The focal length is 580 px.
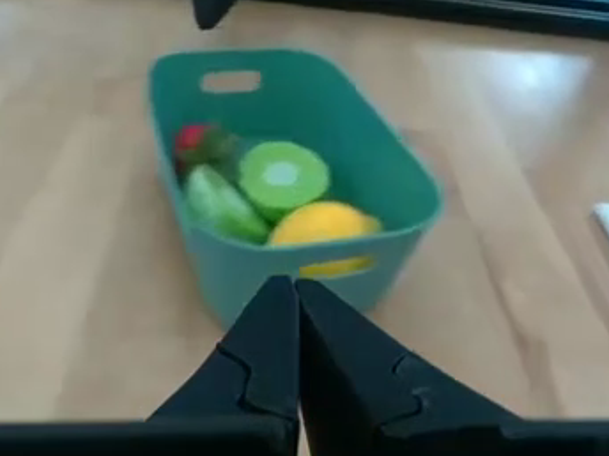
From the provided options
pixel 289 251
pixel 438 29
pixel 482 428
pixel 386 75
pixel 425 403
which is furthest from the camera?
pixel 438 29

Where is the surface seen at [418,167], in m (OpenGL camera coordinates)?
(0.047, 0.026, -0.247)

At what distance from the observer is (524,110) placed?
431 mm

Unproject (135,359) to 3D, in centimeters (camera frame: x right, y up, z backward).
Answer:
(-6.7, -5.2, -22.1)

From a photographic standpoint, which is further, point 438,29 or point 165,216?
point 438,29

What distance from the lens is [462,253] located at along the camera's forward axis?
0.30 meters

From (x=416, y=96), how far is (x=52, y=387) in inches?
12.61

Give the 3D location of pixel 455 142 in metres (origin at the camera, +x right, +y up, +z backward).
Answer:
(0.097, 0.056, -0.382)

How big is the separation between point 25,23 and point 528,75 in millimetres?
404

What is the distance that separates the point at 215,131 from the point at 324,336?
0.22 m

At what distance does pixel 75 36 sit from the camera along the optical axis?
421mm

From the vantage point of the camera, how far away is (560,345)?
0.26 m

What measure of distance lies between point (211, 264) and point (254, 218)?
0.164 feet

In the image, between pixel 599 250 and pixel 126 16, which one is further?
pixel 126 16

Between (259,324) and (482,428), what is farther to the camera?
(259,324)

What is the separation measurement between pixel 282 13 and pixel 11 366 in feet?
1.31

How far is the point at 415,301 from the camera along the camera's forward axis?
27.0cm

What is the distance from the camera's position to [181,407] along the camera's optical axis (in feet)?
0.20

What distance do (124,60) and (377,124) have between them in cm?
21.9

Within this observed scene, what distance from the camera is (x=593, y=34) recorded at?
0.56 meters

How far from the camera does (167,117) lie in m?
0.29

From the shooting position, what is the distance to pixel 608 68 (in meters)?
0.52

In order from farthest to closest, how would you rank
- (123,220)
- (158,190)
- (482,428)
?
1. (158,190)
2. (123,220)
3. (482,428)
